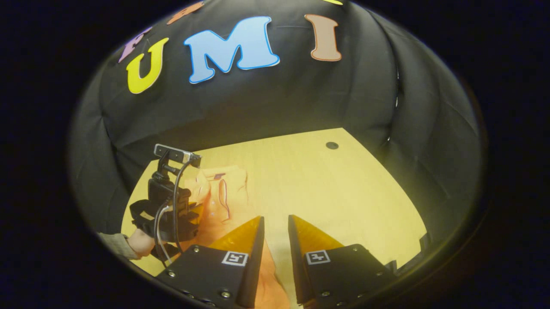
Estimate the true distance between pixel (269, 170) and pixel (166, 109).
=> ~22.3 inches
How far off is pixel (178, 117) from pixel (338, 111)?
=> ~30.1 inches
Any idea how far pixel (282, 78) is from pixel (197, 127)?
=> ~17.4 inches
depth check: pixel (282, 78) beyond pixel (197, 127)?
=> Nope
Checking: how far is pixel (338, 111) from my camera right now?
=> ~23.6 inches
Pixel (308, 232) and pixel (269, 170): how much farther off is the second one?
=> ~14.5 inches
